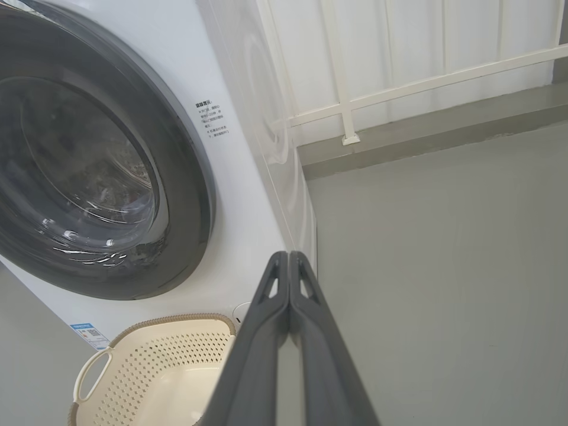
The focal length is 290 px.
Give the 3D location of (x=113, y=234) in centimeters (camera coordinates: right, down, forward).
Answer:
(-31.0, 4.0, 50.9)

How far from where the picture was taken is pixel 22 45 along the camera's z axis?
298 millimetres

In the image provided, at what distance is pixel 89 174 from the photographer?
452 mm

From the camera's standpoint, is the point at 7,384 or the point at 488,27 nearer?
the point at 7,384

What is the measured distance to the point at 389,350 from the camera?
0.503m

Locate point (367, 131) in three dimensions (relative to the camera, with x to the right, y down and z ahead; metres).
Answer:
(0.336, -0.330, 1.175)

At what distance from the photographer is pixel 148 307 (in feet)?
1.854

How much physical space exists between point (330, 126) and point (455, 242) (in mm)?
669

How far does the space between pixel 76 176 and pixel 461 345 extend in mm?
693

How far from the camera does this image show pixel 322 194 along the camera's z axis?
102.7 centimetres

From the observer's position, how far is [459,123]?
1.014m

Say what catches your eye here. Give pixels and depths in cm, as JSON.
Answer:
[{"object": "white railing", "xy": [433, 82], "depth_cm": 103.2}]

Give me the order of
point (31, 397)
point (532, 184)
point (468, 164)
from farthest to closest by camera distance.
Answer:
1. point (468, 164)
2. point (532, 184)
3. point (31, 397)

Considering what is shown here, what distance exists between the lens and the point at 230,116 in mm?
353

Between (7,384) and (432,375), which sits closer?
(432,375)

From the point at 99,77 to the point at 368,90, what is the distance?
0.983 meters

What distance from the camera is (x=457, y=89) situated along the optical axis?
42.99 inches

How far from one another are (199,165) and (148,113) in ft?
0.262
